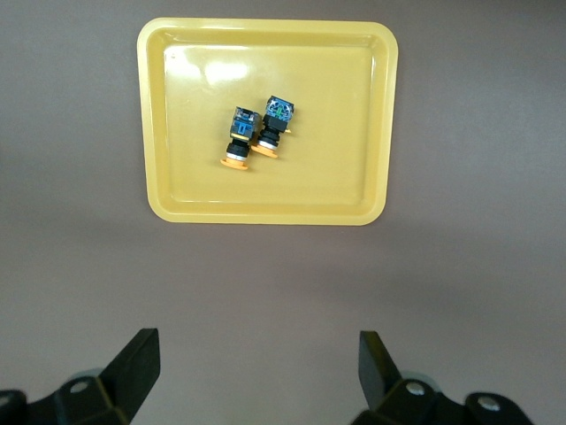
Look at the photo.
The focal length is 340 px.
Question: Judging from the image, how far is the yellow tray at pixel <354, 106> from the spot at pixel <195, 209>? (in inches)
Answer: about 10.5 in

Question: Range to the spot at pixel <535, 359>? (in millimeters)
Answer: about 564 mm

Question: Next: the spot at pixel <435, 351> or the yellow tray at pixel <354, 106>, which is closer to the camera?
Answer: the yellow tray at pixel <354, 106>

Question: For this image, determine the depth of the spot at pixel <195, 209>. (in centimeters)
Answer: about 49.4 cm

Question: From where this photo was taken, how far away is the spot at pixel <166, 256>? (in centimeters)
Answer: about 52.5 cm

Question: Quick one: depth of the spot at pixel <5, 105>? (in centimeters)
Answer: about 47.5 cm

